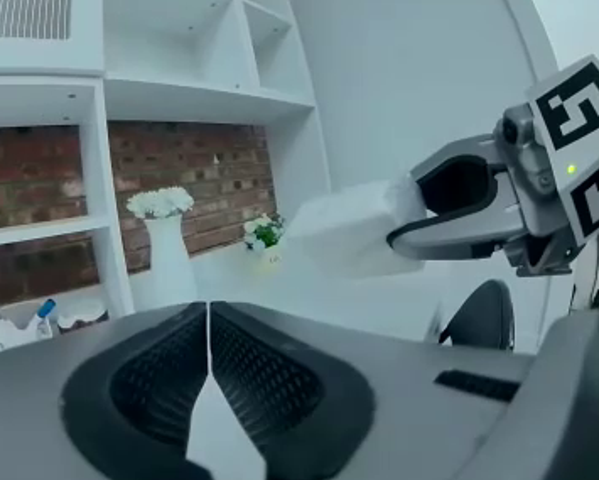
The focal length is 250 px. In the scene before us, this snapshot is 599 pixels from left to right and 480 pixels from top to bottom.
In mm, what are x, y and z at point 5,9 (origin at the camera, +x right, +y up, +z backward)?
(-415, 338, -104)

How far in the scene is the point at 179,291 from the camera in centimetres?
48.1

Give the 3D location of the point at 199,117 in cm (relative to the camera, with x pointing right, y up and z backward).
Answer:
(-28.2, 36.4, -65.8)

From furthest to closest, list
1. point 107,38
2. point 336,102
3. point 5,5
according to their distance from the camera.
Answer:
1. point 336,102
2. point 107,38
3. point 5,5

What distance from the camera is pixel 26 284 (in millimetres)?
393

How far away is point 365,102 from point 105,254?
1.06 metres

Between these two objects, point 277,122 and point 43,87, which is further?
point 277,122

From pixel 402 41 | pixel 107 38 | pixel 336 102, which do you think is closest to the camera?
pixel 107 38

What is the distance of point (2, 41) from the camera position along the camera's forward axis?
0.393ft

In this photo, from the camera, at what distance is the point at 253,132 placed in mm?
1017

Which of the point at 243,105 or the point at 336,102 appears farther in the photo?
the point at 336,102

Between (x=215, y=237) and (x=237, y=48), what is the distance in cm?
62.7

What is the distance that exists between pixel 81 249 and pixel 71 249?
2.7cm

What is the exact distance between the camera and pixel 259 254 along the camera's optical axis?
0.77 m

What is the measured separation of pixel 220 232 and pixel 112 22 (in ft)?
2.56

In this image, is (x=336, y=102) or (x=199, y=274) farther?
(x=336, y=102)

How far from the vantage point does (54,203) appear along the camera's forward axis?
42.9 centimetres

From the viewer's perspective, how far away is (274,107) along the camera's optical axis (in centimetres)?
72.1

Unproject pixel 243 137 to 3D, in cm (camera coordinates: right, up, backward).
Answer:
(-21.1, 41.3, -96.7)

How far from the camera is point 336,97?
1036 millimetres

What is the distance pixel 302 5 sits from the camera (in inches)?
36.85

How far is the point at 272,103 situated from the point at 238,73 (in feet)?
0.44

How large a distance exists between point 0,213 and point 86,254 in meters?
0.25
